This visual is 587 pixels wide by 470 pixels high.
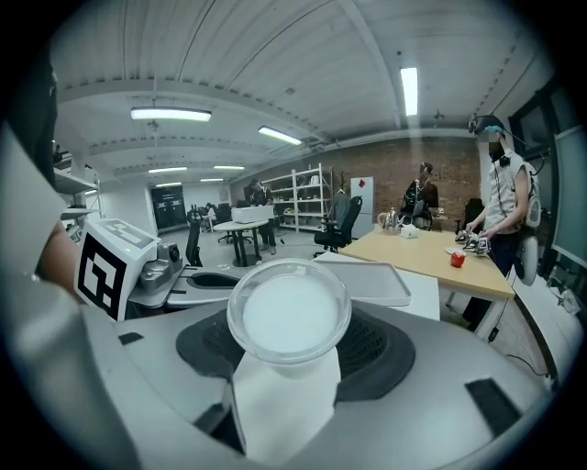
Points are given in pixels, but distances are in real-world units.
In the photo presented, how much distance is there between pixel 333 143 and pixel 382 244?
3428mm

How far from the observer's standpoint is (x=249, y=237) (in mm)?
4035

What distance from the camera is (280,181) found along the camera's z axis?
4.890 metres

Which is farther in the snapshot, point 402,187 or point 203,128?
point 402,187

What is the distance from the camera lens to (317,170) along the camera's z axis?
136.95 inches

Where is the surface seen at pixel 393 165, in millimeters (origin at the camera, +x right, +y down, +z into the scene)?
(2427, -1598, 2739)

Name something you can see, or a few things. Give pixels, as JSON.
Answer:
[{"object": "cup", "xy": [290, 316]}]

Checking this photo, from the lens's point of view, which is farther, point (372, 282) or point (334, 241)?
point (334, 241)

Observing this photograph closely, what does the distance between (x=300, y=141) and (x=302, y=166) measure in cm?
161.1

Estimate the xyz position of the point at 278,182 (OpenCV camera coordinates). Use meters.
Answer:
(-0.561, -1.839, 4.962)

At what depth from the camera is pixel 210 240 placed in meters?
4.201

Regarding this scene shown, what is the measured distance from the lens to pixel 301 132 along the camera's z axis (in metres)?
3.157

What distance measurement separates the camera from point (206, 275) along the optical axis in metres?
0.144

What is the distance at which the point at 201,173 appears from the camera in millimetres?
5461

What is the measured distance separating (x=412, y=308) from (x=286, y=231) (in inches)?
168.86

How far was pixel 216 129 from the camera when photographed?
98.17 inches

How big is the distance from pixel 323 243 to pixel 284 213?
2.918 metres

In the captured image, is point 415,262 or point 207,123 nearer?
point 415,262
